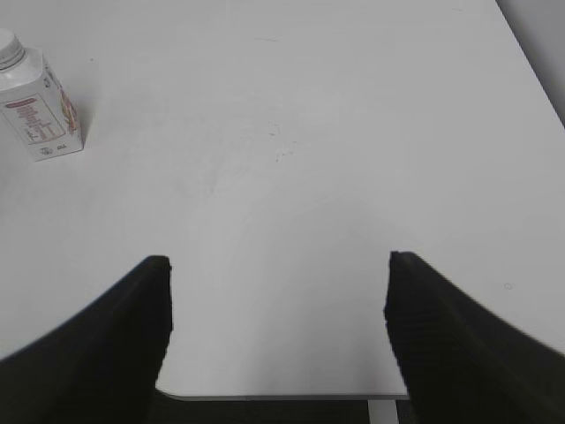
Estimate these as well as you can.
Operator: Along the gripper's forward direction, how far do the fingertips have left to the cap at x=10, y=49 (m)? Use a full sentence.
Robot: Counting only the direction the gripper points, the cap at x=10, y=49 is ahead of the jaw tips by 0.292 m.
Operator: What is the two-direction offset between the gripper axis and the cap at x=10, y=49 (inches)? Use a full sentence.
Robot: The sideways and vertical offset from the gripper's axis to the cap at x=10, y=49 is 8.7 in to the left and 1.3 in up.
